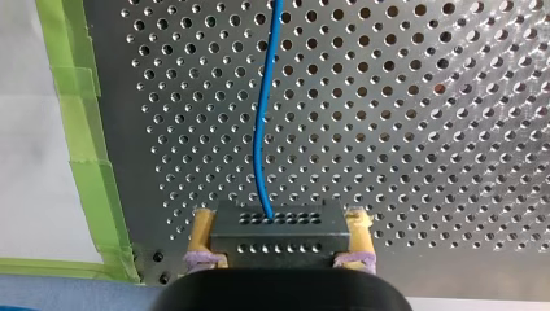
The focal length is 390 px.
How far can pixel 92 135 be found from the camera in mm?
357

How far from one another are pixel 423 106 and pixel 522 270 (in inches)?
7.64

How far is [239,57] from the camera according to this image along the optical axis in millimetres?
311

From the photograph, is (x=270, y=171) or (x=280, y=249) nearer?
(x=280, y=249)

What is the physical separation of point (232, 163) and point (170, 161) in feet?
0.19

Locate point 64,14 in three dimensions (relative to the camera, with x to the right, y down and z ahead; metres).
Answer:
(-0.169, -0.121, 0.312)

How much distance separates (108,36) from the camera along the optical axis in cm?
31.4

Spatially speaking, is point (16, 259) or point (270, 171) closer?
point (270, 171)

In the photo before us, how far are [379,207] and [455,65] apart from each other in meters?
0.14

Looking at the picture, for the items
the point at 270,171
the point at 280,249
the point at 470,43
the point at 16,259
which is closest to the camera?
the point at 280,249

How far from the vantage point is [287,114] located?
336 mm

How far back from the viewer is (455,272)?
38.1cm

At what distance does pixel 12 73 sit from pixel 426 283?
431mm

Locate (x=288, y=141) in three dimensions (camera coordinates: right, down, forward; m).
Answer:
(0.011, -0.022, 0.344)

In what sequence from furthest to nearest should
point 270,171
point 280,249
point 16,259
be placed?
point 16,259
point 270,171
point 280,249

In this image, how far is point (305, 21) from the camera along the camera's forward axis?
293mm

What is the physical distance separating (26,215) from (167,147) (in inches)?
7.20

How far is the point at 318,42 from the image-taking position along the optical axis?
302mm

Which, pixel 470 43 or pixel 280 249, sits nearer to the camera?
pixel 280 249

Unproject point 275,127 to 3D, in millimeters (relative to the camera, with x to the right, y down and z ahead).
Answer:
(-1, -34, 339)

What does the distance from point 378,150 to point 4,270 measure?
439mm

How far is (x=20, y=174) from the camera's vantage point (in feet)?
1.27

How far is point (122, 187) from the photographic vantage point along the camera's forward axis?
38.4 centimetres
